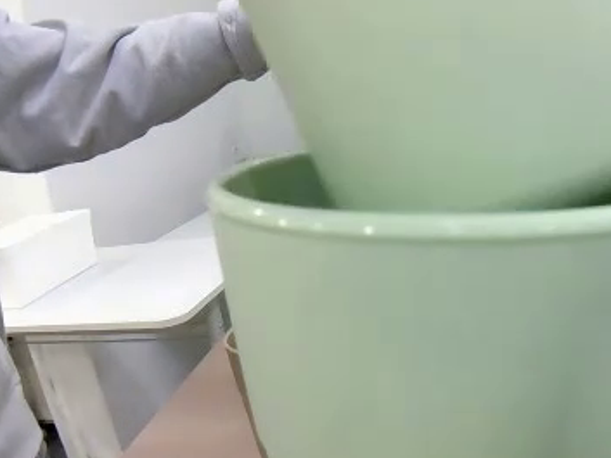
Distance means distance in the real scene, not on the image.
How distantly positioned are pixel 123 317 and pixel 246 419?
0.530m

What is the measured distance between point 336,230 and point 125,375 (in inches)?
92.52

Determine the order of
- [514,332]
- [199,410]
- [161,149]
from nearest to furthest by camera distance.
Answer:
[514,332] → [199,410] → [161,149]

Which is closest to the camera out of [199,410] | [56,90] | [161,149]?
[56,90]

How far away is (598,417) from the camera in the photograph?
0.066 metres

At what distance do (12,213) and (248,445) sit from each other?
166.0 cm

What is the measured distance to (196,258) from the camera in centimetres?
150.5

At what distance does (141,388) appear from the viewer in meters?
2.340

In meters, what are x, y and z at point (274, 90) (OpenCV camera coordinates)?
(-0.189, -0.784, 3.525)

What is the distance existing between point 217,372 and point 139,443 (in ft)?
0.605

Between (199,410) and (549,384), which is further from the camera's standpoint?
(199,410)

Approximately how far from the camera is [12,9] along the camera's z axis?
1799 mm

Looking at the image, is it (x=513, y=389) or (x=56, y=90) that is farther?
(x=56, y=90)

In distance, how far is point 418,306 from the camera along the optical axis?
62mm

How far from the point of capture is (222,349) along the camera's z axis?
90.4 cm

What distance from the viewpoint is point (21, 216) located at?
198.0cm

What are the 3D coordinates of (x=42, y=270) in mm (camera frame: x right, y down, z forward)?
(-624, 88, 1400)

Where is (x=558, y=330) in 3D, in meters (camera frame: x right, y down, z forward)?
(0.026, 0.010, 0.060)

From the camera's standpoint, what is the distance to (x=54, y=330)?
1175 mm

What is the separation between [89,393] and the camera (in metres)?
2.098

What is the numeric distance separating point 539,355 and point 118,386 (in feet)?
7.630

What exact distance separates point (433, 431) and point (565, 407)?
15 millimetres
